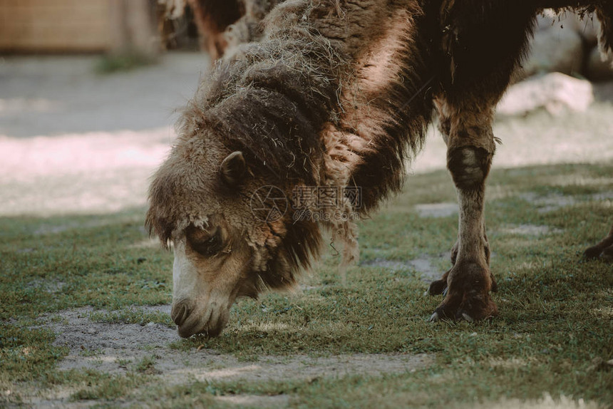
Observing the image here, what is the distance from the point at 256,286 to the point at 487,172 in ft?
6.34

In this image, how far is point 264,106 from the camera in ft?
21.5

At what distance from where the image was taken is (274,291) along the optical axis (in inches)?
283

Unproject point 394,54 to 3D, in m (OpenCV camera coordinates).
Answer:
(0.49, -0.84, 7.04)

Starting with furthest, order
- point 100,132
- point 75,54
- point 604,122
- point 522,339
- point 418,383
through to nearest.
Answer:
1. point 75,54
2. point 100,132
3. point 604,122
4. point 522,339
5. point 418,383

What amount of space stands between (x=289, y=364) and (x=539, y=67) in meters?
16.9

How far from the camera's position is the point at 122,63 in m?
36.8

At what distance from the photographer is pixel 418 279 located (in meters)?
9.00

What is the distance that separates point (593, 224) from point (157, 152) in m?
13.4

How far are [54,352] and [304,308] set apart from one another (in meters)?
1.81

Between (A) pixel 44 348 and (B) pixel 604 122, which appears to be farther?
(B) pixel 604 122

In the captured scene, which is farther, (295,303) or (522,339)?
(295,303)

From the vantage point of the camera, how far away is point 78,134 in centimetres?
2637

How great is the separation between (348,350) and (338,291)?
2139mm

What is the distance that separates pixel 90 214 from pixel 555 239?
6.64 metres

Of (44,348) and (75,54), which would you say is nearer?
(44,348)

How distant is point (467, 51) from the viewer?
7.28 metres

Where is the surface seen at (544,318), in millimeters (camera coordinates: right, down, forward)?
(1325, 636, 7016)

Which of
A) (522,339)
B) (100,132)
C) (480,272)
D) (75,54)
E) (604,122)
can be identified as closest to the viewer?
(522,339)

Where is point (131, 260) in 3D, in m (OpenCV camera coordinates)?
(-1.46, 0.47, 10.53)

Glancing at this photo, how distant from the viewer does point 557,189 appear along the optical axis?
1359 cm

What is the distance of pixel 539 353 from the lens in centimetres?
593

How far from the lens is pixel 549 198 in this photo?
1314 cm
